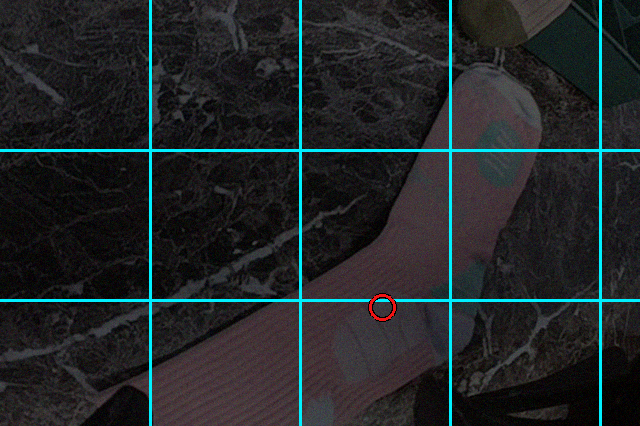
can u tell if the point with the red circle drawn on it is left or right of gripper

Right.

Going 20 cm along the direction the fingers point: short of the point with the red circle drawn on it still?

No.

